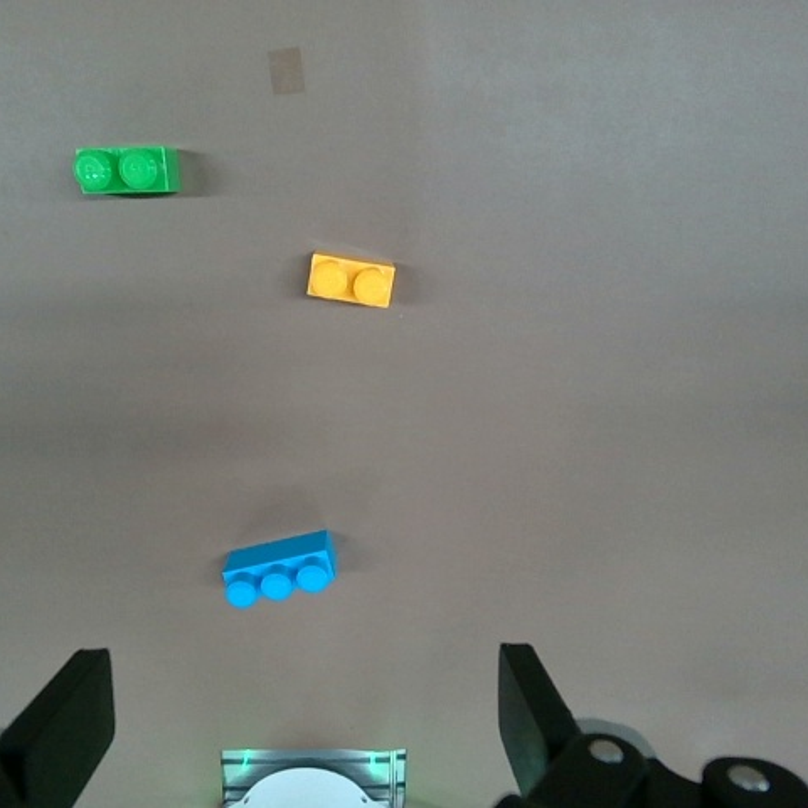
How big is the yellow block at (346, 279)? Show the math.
Real span ≈ 5.9 cm
Edges: (311, 274), (391, 286)
Span in pixels = √((391 − 311)² + (286 − 274)²) = 81 px
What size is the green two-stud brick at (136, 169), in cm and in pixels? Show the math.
Real span ≈ 7.2 cm
Edges: (73, 169), (179, 169)
Span in pixels = 179 − 73 = 106 px
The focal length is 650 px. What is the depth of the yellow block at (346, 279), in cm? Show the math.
Distance = focal length × real span ÷ span in pixels = 650 × 5.9 ÷ 81 = 47.3 cm
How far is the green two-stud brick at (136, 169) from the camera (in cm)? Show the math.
Distance = focal length × real span ÷ span in pixels = 650 × 7.2 ÷ 106 = 44.2 cm
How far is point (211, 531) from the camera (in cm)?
59.9
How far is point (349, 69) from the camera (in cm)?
47.7
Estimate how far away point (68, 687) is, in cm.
12.9
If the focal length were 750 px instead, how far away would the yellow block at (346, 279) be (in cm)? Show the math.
Distance = focal length × real span ÷ span in pixels = 750 × 5.9 ÷ 81 = 54.6 cm
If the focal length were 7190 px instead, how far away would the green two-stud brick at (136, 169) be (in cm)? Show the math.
Distance = focal length × real span ÷ span in pixels = 7190 × 7.2 ÷ 106 = 488.4 cm
